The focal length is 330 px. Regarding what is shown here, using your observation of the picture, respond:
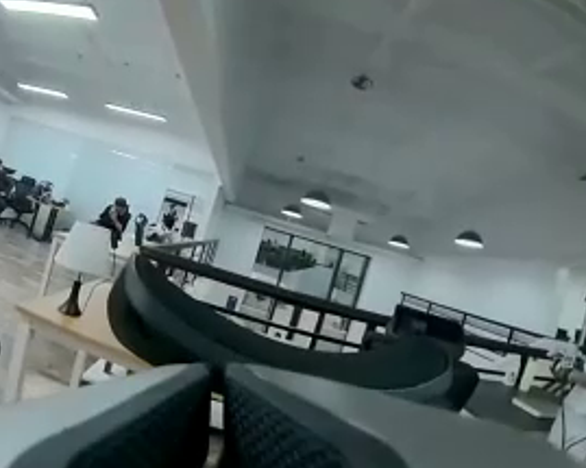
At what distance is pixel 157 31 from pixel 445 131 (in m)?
4.171

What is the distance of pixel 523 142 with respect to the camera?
407.3 cm

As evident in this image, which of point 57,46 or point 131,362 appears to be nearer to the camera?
point 131,362

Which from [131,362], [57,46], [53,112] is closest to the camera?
[131,362]

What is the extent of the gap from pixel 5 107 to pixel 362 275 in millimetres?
8160

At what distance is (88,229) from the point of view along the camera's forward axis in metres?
1.070

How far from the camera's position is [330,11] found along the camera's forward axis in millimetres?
2717

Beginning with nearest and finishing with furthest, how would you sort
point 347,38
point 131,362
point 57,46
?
1. point 131,362
2. point 347,38
3. point 57,46

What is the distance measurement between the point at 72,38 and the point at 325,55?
3.932 meters

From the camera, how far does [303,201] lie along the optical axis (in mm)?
5482

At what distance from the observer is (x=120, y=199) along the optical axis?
5.077 meters

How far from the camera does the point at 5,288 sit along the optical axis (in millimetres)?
2601

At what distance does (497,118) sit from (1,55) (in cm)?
825.2

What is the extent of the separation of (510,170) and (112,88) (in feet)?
22.609

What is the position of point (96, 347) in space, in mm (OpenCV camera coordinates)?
(-645, 406, 970)

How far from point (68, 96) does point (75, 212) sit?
2221 mm

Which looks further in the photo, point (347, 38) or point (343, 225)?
point (343, 225)

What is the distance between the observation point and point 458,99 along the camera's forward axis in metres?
3.605

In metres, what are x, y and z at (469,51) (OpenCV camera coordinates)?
(1.773, -1.684, 2.790)

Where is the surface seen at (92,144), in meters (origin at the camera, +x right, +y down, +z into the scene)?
(-3.556, -1.565, 4.991)

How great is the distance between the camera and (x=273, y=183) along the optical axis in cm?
591.0

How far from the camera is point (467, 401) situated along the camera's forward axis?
122.1 cm

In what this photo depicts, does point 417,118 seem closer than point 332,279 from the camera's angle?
Yes
